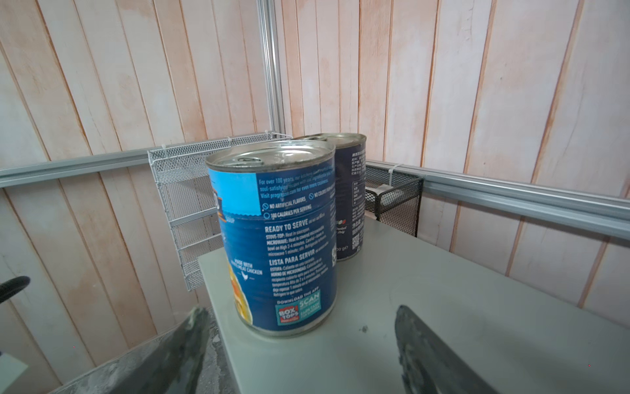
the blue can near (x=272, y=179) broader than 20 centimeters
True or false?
False
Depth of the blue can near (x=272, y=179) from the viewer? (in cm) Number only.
11.9
